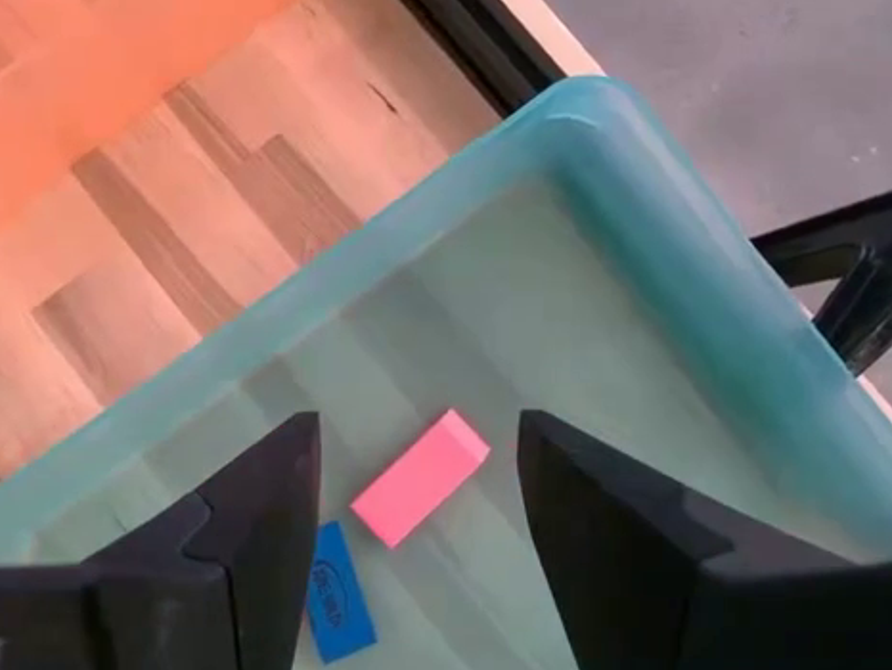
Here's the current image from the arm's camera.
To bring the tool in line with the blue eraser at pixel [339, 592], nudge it left.
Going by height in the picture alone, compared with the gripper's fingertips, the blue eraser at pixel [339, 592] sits lower.
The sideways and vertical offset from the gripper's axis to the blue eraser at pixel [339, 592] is 2.1 cm to the left and 10.1 cm down.
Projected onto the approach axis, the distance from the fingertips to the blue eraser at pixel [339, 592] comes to 6.9 cm.
